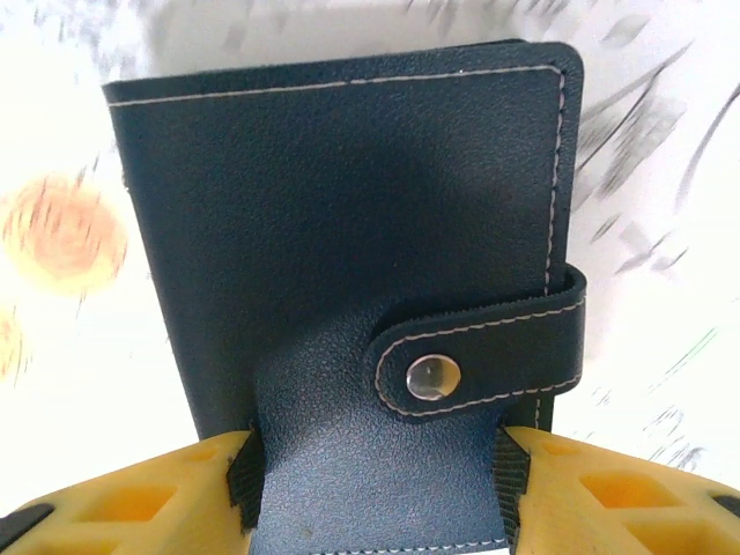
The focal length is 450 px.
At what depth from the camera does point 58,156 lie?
9.0cm

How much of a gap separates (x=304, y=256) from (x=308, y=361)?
0.068ft

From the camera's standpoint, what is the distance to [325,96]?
0.067 m

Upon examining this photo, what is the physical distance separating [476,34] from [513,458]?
0.077 m

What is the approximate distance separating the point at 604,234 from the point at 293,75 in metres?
0.069

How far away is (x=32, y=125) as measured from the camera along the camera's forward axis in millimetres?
88

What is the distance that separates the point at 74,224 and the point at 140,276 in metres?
0.017

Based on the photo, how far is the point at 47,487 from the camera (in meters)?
0.120

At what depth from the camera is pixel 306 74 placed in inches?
2.62

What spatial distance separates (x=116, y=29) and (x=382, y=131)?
55mm

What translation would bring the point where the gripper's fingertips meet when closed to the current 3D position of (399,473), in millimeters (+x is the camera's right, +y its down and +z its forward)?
(4, 6, 2)

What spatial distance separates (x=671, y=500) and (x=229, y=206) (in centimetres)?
7.8

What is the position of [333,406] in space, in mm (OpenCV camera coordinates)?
(-8, 25, 88)

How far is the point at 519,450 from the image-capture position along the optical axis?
0.079 meters

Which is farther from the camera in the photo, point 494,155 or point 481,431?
point 481,431

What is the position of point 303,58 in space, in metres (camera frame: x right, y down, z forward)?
(-0.013, -0.040, 0.083)

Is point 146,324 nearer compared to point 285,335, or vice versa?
point 285,335

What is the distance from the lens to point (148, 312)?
102 millimetres

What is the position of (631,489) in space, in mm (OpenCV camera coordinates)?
(41, 33, 70)

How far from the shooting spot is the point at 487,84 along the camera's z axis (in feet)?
0.221

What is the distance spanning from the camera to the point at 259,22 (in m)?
0.081

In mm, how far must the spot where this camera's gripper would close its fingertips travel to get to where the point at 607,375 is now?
56

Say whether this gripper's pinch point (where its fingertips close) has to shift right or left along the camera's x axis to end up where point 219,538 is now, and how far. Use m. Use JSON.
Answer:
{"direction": "left", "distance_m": 0.025}

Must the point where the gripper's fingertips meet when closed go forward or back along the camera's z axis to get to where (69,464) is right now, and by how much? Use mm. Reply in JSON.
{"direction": "forward", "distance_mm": 24}
